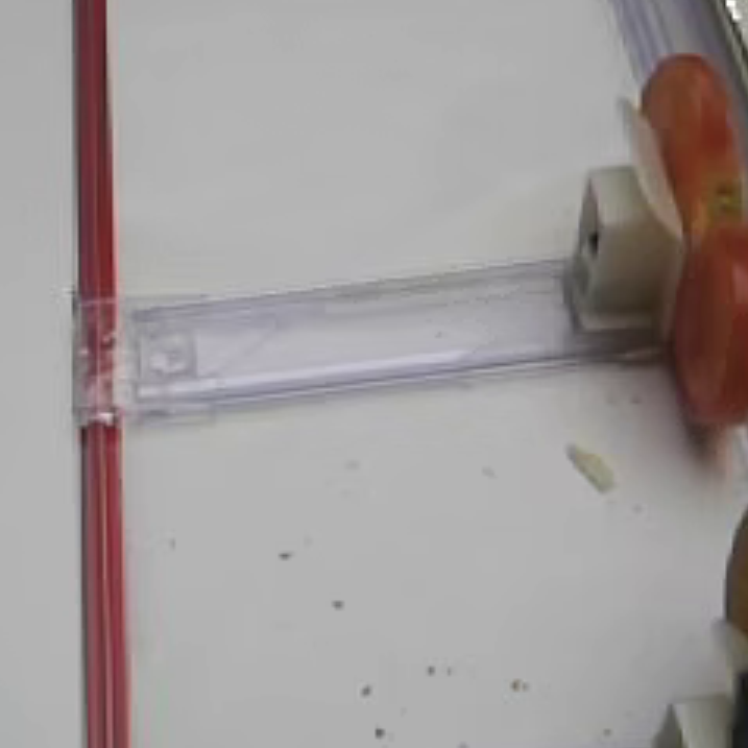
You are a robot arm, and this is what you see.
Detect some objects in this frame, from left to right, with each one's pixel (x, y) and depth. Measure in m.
1. clear plastic rail: [142, 361]; 0.409 m
2. white plastic block: [627, 258]; 0.367 m
3. tomato slice: [686, 104]; 0.363 m

